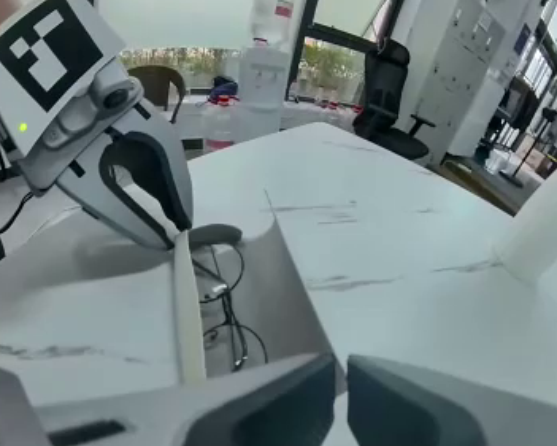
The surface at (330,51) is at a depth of 215.3 cm.
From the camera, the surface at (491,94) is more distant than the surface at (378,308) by 168.1 cm.
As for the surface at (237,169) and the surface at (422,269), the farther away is the surface at (237,169).
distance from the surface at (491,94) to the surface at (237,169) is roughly 320.5 cm
